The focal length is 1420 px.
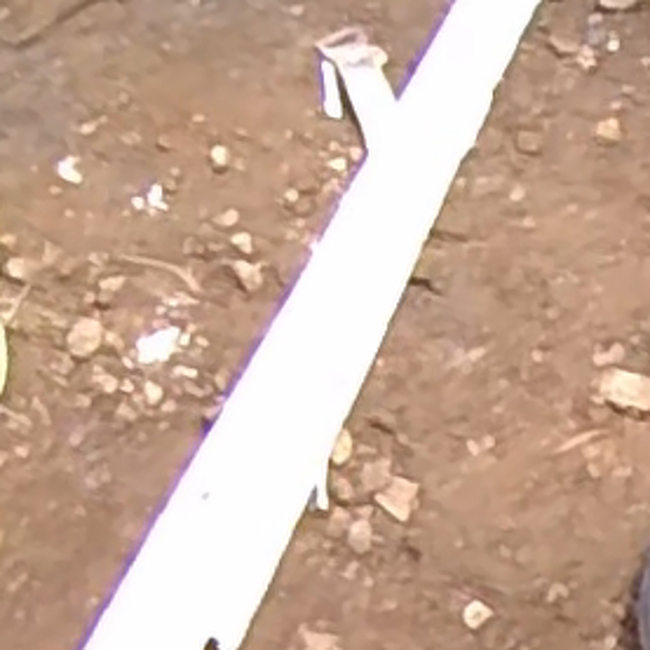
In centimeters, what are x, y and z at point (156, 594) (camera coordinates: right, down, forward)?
(-6.7, 10.7, 56.9)

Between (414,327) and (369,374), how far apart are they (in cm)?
2.9

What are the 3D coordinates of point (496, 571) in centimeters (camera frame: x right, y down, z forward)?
(7.0, 10.0, 57.6)

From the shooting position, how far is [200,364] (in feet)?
2.02

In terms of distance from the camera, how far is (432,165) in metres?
0.65

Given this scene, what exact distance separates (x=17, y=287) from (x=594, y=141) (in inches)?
10.71

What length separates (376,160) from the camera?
0.66 metres

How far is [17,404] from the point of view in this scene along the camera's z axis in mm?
613

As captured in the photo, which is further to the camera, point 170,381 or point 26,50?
point 26,50

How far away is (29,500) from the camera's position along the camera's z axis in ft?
1.95

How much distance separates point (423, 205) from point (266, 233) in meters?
0.07

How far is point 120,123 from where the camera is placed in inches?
26.44

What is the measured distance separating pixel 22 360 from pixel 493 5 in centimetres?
28.9

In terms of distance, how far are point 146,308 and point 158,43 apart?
0.15 m

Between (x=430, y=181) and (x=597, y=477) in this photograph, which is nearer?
(x=597, y=477)

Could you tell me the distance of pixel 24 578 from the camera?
0.58m

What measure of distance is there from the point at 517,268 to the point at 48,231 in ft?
0.70

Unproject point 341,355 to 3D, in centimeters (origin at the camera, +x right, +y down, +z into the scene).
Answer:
(0.7, 1.3, 61.4)

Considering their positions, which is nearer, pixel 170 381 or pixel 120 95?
pixel 170 381

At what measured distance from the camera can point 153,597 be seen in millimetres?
569

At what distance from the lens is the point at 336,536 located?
23.17 inches
